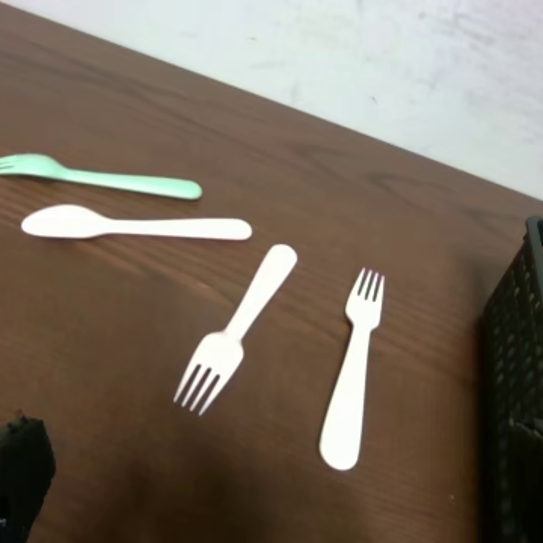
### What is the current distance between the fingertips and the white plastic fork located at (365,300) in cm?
27.9

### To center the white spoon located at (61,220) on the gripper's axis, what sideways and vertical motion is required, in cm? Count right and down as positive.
(-14.4, 4.3)

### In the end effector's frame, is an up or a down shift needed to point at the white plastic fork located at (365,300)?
down

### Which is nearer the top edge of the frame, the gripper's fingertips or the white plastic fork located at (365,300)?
the white plastic fork located at (365,300)

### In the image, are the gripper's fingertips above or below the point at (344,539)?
above

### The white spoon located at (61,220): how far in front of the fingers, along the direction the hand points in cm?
24.1

